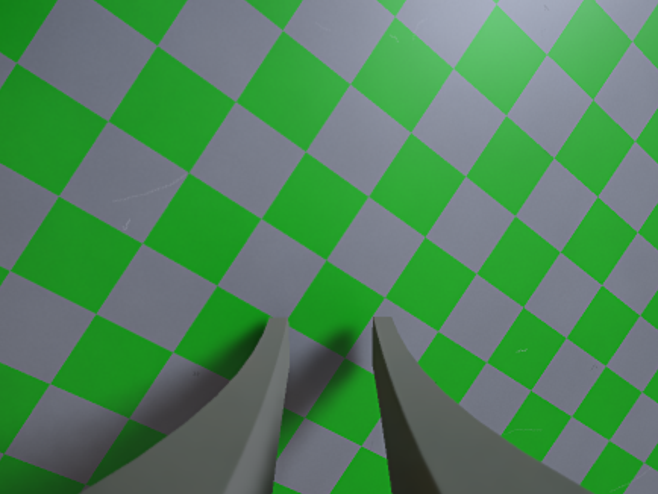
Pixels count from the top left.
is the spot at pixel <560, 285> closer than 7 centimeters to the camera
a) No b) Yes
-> a)
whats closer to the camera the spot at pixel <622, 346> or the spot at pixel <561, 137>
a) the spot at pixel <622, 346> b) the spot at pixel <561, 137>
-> b)
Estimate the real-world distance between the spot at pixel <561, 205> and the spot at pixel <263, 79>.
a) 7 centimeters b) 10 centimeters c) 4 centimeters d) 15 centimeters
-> b)
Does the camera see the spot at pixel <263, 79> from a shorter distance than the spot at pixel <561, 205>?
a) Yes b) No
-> a)
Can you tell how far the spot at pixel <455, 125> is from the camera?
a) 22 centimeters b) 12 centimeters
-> b)
